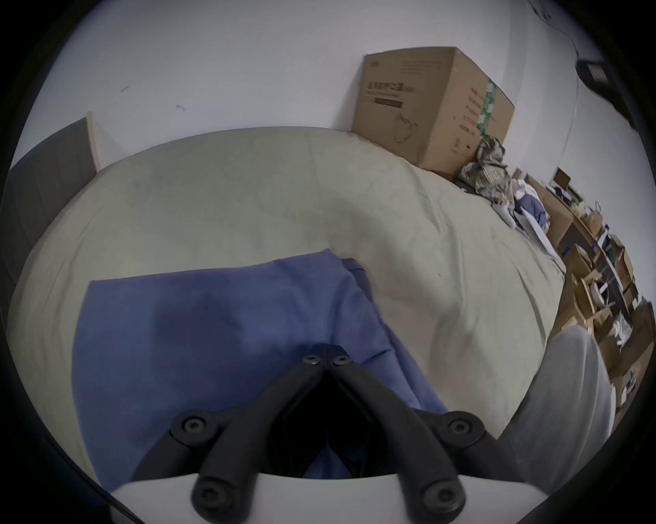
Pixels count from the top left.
[request] Which is closer: the point at x=283, y=341, the point at x=371, y=198? Use a full sentence.
[reply] Of the point at x=283, y=341 and the point at x=371, y=198, the camera is closer to the point at x=283, y=341.
[request] Depth of the point at x=470, y=253 from the viewer (cm)? Round it. Use a full sentence.
[reply] Looking through the camera, the point at x=470, y=253 is about 26 centimetres away.
[request] Please give distance of the point at x=283, y=338 from the point at x=371, y=198. Answer in cm. Round it. Use a full sentence.
[reply] The point at x=283, y=338 and the point at x=371, y=198 sit about 27 centimetres from each other.
[request] In this photo, does the point at x=283, y=338 lie less than 28 centimetres from the point the shot was taken from?
[reply] Yep.
[request] what's the real distance the point at x=447, y=362 to the point at x=199, y=250
Answer in cm. Round it. Use a full sentence.
[reply] distance from the point at x=447, y=362 to the point at x=199, y=250 is roughly 27 centimetres
[request] Next, the distance between the point at x=306, y=323 and the point at x=470, y=253. Answer in cm. Round it. Use a full sentence.
[reply] The direct distance between the point at x=306, y=323 and the point at x=470, y=253 works out to 28 centimetres.
[request] camera to the point at x=306, y=323 distance pls
Answer in cm. Round it. Use a full sentence.
[reply] Measured from the camera, the point at x=306, y=323 is 12 centimetres away.
